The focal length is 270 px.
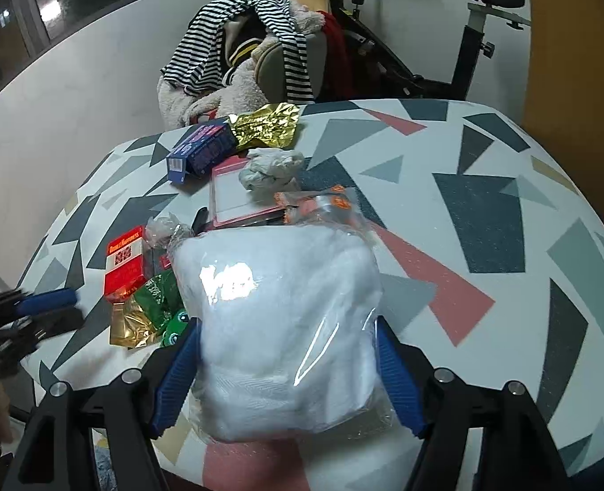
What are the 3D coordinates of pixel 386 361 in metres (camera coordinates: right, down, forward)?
(0.032, 0.044, 0.094)

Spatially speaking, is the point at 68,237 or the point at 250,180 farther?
the point at 68,237

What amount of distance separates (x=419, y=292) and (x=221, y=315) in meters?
0.156

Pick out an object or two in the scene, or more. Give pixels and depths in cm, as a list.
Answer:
- patterned table [510, 216]: 22.5 cm
- wrapper [137, 312]: 20.9 cm

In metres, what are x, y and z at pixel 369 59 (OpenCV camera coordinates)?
(0.274, -0.735, 0.877)

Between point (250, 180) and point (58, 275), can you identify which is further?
point (58, 275)

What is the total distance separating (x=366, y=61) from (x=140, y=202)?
98.1 cm

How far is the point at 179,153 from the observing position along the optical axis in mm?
345

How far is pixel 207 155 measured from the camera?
1.146ft

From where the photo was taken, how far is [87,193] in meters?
0.461

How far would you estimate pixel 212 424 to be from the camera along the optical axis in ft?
0.288

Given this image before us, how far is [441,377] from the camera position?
0.071m

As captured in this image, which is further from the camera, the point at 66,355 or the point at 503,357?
the point at 66,355

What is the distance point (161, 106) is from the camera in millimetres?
853

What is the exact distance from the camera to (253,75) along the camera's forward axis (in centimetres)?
58.2

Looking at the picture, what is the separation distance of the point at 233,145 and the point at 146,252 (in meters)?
0.201

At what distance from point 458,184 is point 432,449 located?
29.1 cm

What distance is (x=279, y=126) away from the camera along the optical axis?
38.7cm
